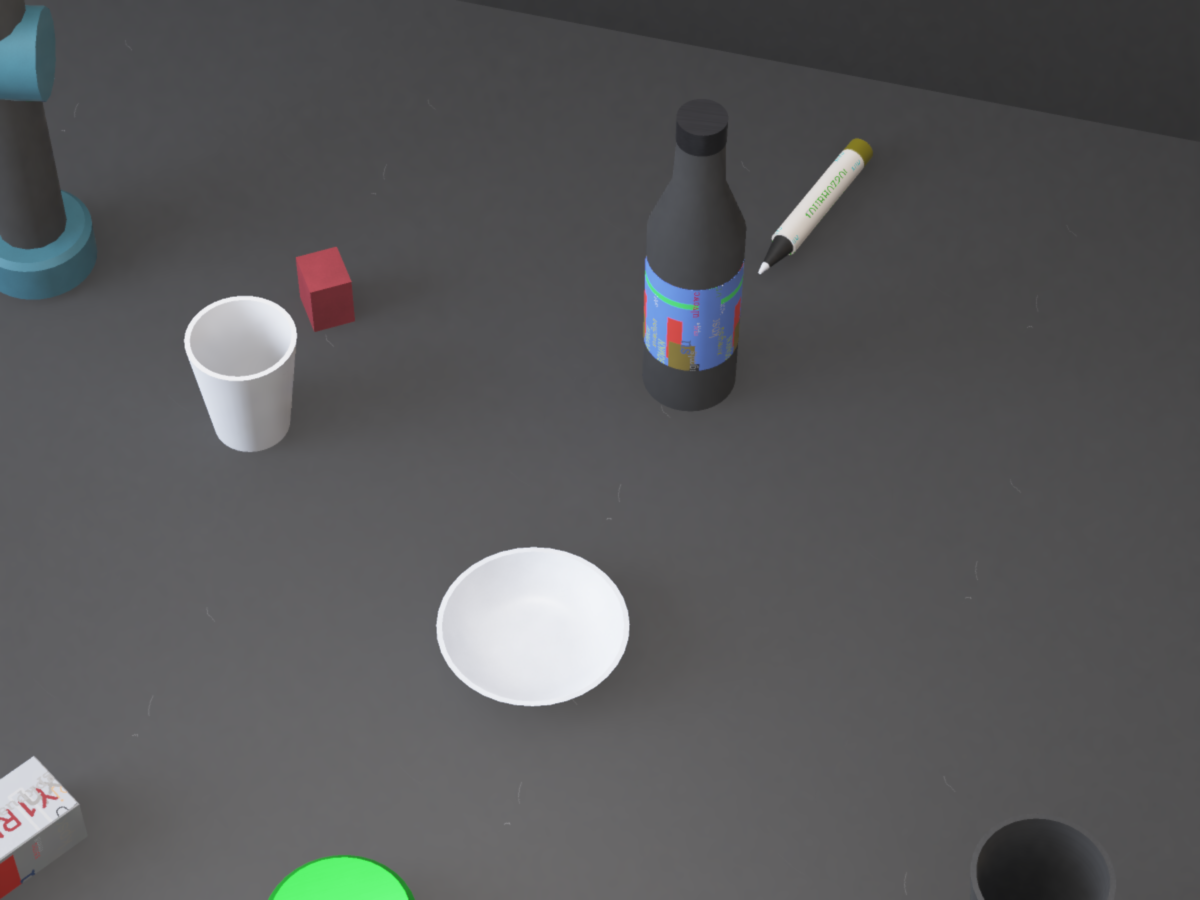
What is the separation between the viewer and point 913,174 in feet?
6.228

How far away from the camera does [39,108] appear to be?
1.725m

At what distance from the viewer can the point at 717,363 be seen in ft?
5.698

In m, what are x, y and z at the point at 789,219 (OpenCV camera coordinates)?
(0.126, -0.153, 1.848)

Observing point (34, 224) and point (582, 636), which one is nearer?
point (582, 636)

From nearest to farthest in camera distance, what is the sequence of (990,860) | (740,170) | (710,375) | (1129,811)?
(990,860), (1129,811), (710,375), (740,170)

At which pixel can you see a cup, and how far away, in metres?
(244, 369), 1.753 metres

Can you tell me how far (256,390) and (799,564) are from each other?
13.61 inches

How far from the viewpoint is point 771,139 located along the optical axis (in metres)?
1.918

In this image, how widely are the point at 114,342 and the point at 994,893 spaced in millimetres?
679

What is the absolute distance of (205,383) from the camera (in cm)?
169.0

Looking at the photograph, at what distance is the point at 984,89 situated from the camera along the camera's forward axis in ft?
6.348

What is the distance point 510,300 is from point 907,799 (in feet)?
1.460

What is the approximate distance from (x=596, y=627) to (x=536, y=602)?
0.137ft

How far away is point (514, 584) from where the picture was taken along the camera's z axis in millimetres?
1669

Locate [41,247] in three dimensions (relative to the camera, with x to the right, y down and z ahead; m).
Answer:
(-0.361, -0.131, 1.802)

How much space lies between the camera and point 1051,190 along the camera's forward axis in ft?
6.201

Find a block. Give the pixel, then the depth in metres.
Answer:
(325, 289), 1.778 metres

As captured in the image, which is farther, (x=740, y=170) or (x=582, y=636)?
(x=740, y=170)
